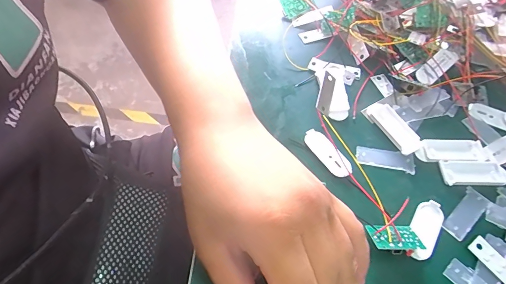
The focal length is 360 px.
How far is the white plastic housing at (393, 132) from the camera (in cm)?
32.3
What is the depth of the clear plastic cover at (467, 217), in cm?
28.5
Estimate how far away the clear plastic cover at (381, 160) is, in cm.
30.8
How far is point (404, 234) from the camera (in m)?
0.26
